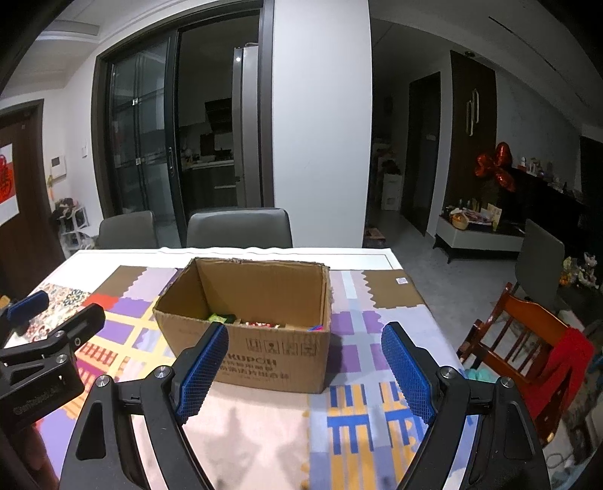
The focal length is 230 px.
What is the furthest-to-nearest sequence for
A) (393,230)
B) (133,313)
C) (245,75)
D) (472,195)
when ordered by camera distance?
(393,230)
(472,195)
(245,75)
(133,313)

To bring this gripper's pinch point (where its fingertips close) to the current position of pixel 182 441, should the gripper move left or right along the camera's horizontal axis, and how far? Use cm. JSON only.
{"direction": "left", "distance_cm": 3.5}

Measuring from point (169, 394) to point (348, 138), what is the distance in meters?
1.439

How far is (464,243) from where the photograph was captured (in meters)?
1.928

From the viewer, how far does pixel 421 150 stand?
2611mm

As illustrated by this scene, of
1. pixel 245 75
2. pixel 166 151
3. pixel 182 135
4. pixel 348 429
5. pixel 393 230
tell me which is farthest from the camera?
pixel 182 135

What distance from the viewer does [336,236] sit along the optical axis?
1.559 m

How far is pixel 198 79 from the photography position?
2.497 meters

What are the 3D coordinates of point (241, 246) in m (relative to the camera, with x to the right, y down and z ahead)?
(-0.217, -0.046, 0.771)

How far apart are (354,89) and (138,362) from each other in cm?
153.9

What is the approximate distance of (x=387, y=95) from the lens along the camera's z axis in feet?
9.830

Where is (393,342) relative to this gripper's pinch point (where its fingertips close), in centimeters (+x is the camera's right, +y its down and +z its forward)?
(4.0, 0.2, -3.1)

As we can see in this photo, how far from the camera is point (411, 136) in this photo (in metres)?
2.726

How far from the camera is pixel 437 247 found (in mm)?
2385

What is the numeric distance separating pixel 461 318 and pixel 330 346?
1526 millimetres

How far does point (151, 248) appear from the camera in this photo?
2.472 feet

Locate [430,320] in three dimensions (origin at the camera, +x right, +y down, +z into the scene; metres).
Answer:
(0.275, 0.133, 0.443)

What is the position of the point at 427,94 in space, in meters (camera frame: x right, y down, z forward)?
(1.586, -2.133, 2.118)

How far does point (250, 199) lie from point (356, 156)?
78.8cm

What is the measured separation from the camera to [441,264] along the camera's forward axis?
2084 mm

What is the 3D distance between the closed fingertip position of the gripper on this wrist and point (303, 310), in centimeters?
28.7

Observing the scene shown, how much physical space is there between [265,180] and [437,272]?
1714 mm

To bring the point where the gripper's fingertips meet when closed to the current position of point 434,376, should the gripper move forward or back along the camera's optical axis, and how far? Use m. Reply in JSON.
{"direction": "back", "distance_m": 0.060}

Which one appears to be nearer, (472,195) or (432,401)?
(432,401)

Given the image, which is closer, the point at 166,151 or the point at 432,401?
the point at 432,401

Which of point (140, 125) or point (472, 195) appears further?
point (472, 195)

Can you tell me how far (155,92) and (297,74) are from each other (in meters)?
1.059
